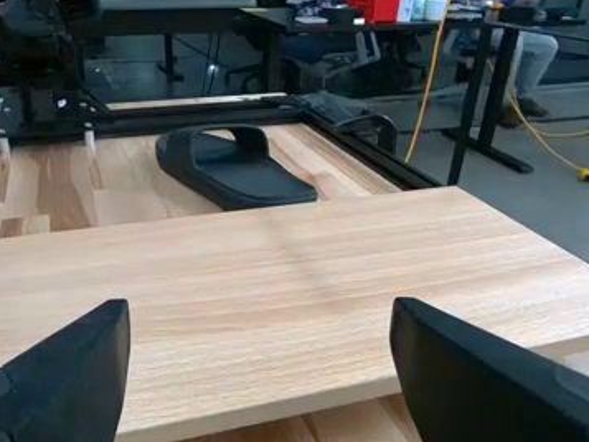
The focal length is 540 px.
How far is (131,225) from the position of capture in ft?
1.264

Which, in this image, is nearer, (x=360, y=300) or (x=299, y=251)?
(x=360, y=300)

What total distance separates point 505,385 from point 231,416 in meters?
0.193

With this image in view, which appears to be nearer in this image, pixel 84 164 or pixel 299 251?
pixel 299 251

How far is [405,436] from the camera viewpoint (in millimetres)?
297

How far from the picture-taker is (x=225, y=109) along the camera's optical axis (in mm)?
808

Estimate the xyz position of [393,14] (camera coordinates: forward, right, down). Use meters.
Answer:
(2.665, 0.463, -0.997)

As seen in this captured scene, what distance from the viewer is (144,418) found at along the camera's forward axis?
0.760ft

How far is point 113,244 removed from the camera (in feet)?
1.180

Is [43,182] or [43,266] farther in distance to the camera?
[43,182]

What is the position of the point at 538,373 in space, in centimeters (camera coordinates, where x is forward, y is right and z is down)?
(7.6, 3.2, 2.1)

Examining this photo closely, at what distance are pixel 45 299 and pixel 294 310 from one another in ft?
0.483

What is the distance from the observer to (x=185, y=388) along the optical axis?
0.825 ft

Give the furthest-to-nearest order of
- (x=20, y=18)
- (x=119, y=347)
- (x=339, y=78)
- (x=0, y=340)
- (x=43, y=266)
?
1. (x=339, y=78)
2. (x=20, y=18)
3. (x=43, y=266)
4. (x=0, y=340)
5. (x=119, y=347)

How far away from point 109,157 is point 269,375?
17.50 inches

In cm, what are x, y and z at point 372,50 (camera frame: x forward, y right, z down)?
(371.8, 50.5, -115.2)

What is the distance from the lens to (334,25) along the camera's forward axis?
100.33 inches

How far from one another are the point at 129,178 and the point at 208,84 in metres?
2.847

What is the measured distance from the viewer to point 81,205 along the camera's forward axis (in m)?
0.508

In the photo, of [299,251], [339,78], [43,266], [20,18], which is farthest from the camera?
[339,78]

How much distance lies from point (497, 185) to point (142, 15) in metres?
2.469

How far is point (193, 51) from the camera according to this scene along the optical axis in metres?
3.592

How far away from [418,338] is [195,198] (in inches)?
18.22
